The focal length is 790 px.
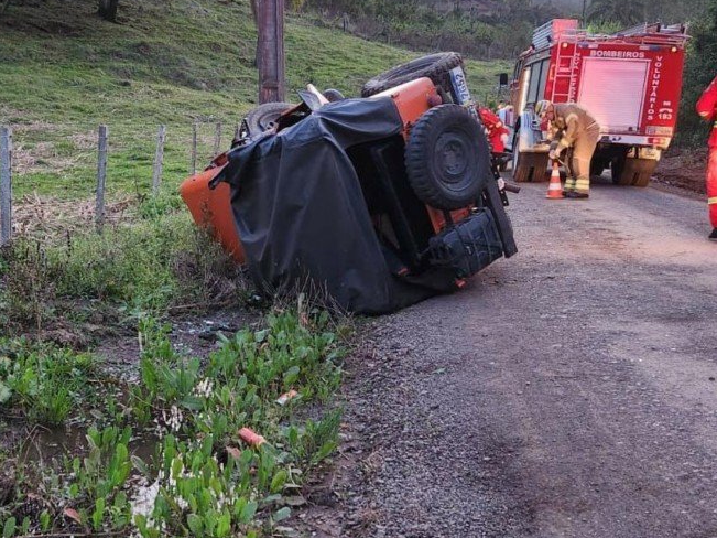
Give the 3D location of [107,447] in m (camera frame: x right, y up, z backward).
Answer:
(-1.21, -0.86, -3.78)

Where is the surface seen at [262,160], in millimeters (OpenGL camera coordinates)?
(-714, 808, -5875)

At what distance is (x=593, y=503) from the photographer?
10.3 feet

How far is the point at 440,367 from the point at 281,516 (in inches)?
70.9

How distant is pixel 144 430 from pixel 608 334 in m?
2.81

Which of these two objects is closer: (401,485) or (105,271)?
(401,485)

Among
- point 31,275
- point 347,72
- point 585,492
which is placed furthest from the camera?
point 347,72

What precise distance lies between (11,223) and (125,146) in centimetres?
858

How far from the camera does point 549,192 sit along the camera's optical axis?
11.9 metres

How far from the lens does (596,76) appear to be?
13391 mm

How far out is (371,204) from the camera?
19.9 feet

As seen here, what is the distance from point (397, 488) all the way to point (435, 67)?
4324 mm

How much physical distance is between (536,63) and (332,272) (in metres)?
10.7

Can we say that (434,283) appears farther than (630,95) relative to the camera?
No

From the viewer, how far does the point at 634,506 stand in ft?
10.1

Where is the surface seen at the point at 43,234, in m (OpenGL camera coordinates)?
(-3.21, 0.35, -7.97)

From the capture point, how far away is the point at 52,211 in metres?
9.06

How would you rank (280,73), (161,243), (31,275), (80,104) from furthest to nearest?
(80,104) > (280,73) > (161,243) > (31,275)

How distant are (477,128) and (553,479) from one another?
3434 mm

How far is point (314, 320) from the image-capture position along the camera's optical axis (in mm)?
5504

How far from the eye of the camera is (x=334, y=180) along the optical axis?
5.53 m

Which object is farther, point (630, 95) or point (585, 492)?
point (630, 95)

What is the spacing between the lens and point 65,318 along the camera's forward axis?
569 cm
